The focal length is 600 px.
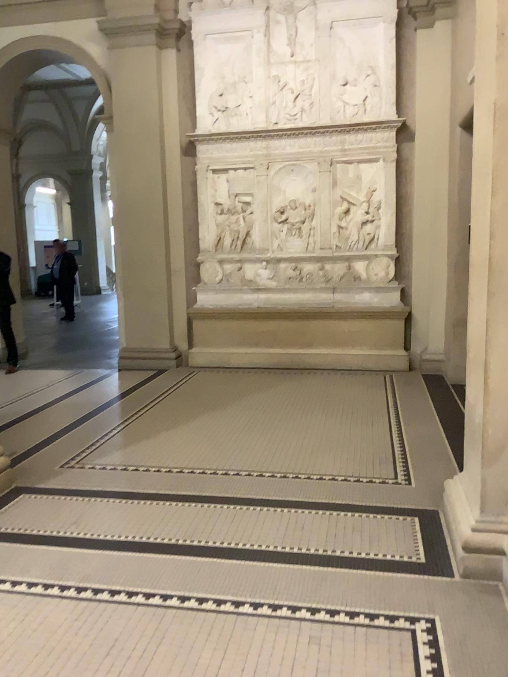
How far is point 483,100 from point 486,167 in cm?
28

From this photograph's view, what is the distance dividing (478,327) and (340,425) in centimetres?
220

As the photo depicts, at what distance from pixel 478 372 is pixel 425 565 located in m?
0.95

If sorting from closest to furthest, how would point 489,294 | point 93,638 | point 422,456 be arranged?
1. point 93,638
2. point 489,294
3. point 422,456

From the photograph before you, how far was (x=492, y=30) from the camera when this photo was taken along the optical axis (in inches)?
97.1

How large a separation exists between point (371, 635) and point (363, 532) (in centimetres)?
87

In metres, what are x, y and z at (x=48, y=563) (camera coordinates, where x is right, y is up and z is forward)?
(-1.00, -1.09, 2.91)

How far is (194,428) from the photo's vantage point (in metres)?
4.90

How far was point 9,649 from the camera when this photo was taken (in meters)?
2.30

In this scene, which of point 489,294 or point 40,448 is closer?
point 489,294

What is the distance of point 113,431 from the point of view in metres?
4.85

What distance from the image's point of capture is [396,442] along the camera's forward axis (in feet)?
14.8

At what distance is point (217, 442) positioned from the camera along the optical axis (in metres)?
4.58

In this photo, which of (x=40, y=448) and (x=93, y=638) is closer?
(x=93, y=638)

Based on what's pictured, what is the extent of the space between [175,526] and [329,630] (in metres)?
1.18

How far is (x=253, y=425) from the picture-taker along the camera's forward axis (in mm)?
4936

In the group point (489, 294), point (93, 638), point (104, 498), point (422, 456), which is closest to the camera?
point (93, 638)

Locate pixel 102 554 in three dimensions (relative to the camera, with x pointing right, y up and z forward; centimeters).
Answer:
(-76, -108, 298)

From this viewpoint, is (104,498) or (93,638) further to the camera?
(104,498)

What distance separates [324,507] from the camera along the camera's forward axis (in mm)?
3489

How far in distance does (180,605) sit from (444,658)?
3.52 feet

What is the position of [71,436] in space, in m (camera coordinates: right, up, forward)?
(-1.45, -0.78, 4.73)

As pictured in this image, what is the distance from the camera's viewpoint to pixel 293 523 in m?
3.28
